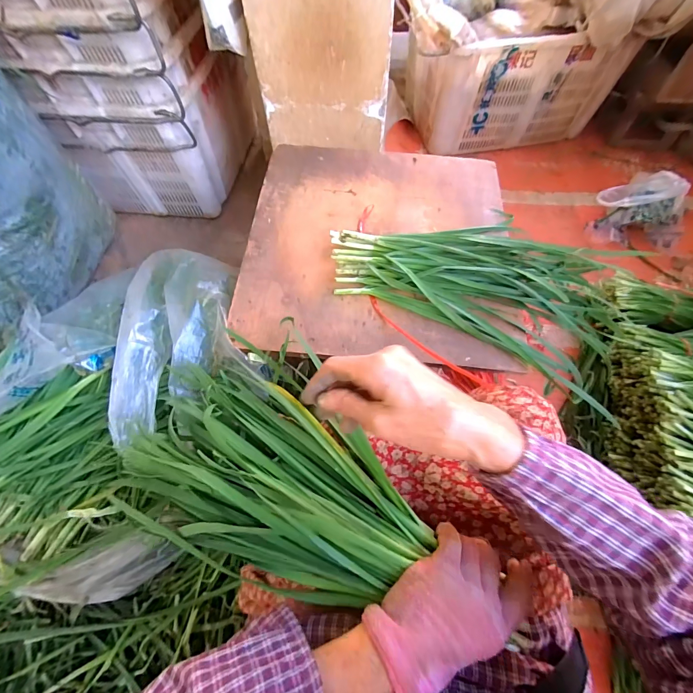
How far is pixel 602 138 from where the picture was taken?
1.228 metres

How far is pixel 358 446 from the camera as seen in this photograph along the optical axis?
1.144ft

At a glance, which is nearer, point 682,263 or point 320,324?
point 320,324

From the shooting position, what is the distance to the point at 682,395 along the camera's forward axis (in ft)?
1.977

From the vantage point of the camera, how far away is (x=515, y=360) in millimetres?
462

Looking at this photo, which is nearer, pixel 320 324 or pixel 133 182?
pixel 320 324

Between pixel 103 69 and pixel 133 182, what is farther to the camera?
pixel 133 182

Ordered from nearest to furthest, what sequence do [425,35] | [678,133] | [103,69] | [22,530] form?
1. [22,530]
2. [103,69]
3. [425,35]
4. [678,133]

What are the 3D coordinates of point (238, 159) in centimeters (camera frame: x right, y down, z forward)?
(-37.3, -64.7, 116.9)

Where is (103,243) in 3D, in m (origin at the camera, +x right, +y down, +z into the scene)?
(-0.714, -0.302, 0.994)

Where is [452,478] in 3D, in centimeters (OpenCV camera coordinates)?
(11.1, 13.8, 35.4)

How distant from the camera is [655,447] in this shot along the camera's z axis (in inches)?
23.51

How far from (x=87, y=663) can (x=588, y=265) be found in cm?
101.1

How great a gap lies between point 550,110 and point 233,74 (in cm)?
100.3

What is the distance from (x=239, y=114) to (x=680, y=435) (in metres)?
1.400

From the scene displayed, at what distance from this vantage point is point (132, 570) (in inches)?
17.75

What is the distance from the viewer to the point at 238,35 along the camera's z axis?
645mm

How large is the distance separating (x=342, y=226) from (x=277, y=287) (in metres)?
0.158

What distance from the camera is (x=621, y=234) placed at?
3.243 feet

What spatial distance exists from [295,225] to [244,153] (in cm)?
83.6

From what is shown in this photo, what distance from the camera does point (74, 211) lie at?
0.859 metres

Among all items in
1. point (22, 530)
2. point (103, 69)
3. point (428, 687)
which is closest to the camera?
point (428, 687)

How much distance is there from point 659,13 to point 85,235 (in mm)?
1556
